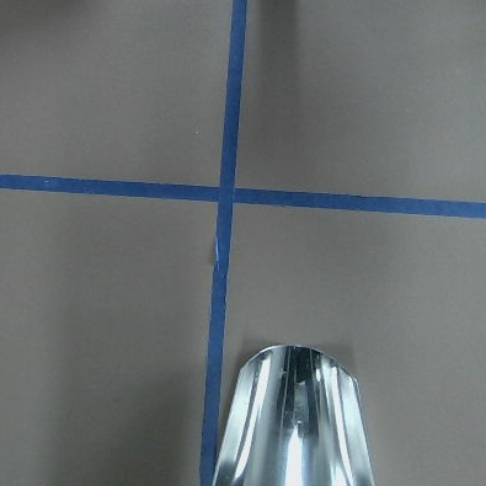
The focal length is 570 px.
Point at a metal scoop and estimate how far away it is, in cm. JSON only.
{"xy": [294, 431], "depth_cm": 34.2}
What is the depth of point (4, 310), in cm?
38.3
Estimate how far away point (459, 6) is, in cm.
38.0
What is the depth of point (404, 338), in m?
0.360
